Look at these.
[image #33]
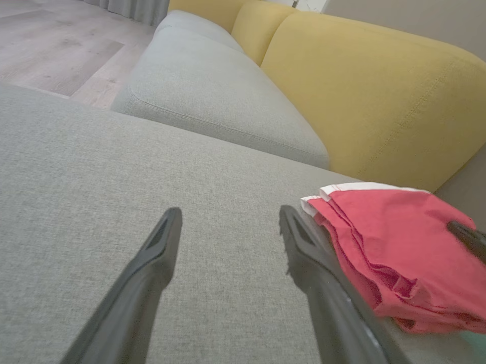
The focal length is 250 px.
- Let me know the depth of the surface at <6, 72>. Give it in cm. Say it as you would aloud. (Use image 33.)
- ninety-eight centimetres
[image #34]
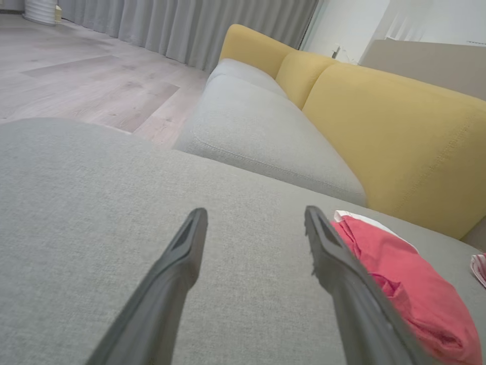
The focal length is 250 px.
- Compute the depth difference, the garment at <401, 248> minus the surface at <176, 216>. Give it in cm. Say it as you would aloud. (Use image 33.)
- fourteen centimetres
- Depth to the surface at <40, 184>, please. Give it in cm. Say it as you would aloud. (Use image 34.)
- twenty-six centimetres
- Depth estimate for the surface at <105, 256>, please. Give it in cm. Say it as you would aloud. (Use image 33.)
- sixteen centimetres
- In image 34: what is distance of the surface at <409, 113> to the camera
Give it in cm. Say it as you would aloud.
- seventy-one centimetres
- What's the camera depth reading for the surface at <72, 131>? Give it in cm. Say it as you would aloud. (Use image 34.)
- thirty-eight centimetres
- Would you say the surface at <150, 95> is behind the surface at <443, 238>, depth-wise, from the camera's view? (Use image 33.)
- yep
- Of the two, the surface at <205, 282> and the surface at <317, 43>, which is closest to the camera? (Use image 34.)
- the surface at <205, 282>
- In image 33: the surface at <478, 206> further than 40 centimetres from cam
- yep
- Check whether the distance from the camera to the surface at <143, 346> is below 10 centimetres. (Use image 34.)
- yep
